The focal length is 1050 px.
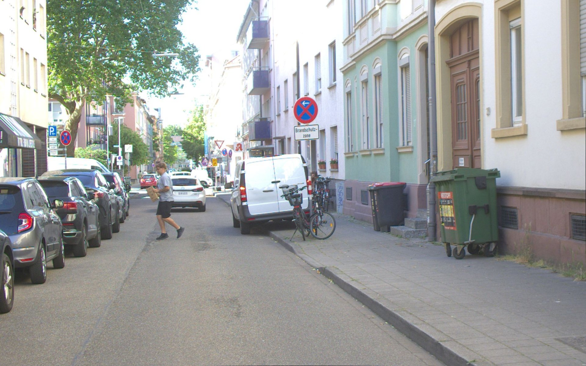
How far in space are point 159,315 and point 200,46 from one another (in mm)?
65274

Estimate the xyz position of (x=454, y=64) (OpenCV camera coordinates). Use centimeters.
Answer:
(309, -216, 1971)

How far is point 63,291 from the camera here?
46.0 ft

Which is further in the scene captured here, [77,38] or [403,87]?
[77,38]

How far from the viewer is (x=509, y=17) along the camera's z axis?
1608 centimetres

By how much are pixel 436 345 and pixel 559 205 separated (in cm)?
560

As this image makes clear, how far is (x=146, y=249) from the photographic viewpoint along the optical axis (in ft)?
69.6

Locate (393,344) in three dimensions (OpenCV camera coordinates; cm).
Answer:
(93, 149, 951)

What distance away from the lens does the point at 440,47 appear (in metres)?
20.2

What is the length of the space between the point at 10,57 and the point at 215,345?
3143 cm

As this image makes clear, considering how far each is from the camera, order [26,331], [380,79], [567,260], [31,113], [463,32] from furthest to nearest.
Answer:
[31,113] → [380,79] → [463,32] → [567,260] → [26,331]

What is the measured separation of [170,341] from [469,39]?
11202mm

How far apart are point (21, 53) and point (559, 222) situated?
3088 cm

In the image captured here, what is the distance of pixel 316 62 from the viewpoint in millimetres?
41236

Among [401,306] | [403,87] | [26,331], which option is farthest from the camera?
[403,87]

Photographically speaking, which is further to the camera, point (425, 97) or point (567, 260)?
point (425, 97)

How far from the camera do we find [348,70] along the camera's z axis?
109 feet

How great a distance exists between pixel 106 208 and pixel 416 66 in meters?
7.50

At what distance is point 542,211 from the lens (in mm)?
14567

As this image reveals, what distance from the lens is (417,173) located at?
23.1 metres

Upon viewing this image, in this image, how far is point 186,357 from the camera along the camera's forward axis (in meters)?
8.80

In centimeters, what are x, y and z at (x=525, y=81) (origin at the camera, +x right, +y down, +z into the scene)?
(359, -149, 1606)
